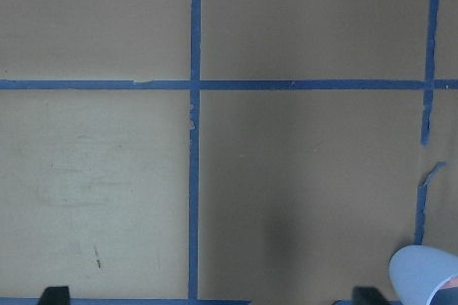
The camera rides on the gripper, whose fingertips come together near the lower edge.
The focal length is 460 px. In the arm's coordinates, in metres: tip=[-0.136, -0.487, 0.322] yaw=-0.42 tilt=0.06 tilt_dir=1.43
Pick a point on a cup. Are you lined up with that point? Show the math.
Cup: at (436, 289)
Going straight down, the gripper lands at: (190, 169)
Offset right in the picture ≈ 0.204 m
Offset up in the picture ≈ -0.092 m
Picture right, in the arm's axes = (cos(yaw), sin(yaw)) = (cos(-0.42), sin(-0.42)) = (0.913, -0.408)
Picture up, in the arm's axes = (-sin(yaw), cos(yaw)) = (0.408, 0.913)
Move = offset right × picture right + offset up × picture up = 0.204 × (0.913, -0.408) + (-0.092) × (0.408, 0.913) = (0.149, -0.167) m
Target = tip + move = (-0.136, -0.487) + (0.149, -0.167) = (0.013, -0.654) m
Distance to move = √(0.149² + (-0.167)²) = 0.224 m
Lined up (within 0.02 m)? 0.224 ≥ 0.02, so no
